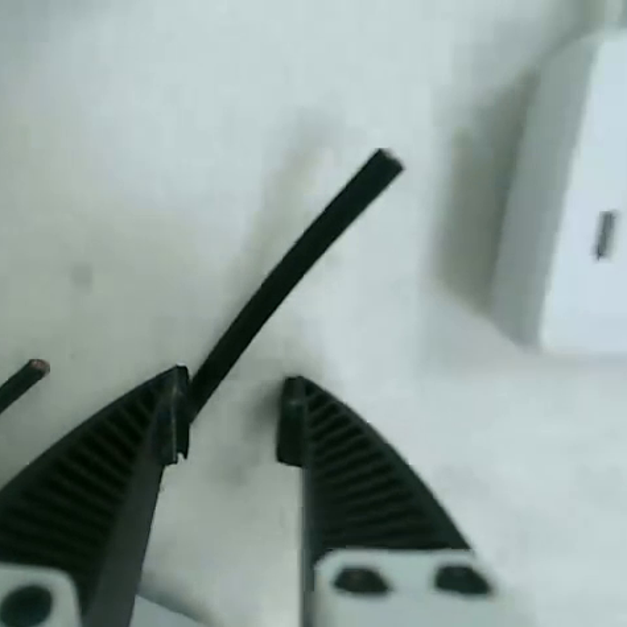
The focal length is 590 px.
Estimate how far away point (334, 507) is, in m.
0.093
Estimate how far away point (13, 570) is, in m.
0.076
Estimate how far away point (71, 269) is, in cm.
13.5
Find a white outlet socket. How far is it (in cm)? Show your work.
Pixel: (576, 198)
Opposite edges: (566, 49), (566, 353)
Size in pixels = 353 - 49 = 304 px
Physical size: about 5.4 cm
Depth = focal length * physical size / size in pixels = 590 * 5.4 / 304 = 10.5 cm
